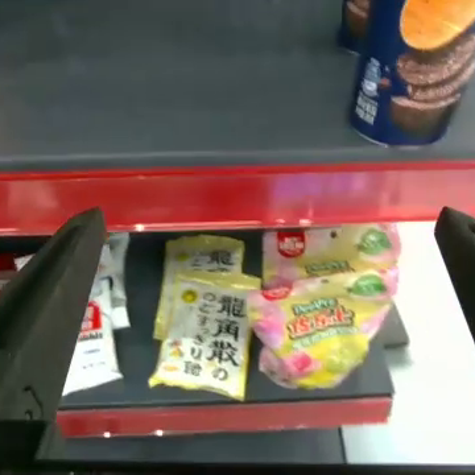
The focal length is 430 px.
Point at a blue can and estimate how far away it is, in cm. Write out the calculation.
Pixel: (418, 58)
Edges: (360, 54), (469, 78)
Apparent span = √((469 - 360)² + (78 - 54)²) = 112 px
Physical span ≈ 6.5 cm
Distance from the camera = focal length · physical span / apparent span = 430 · 6.5 / 112 = 25.0 cm
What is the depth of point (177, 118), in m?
0.300
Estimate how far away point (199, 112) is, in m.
0.304
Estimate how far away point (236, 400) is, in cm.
61.2
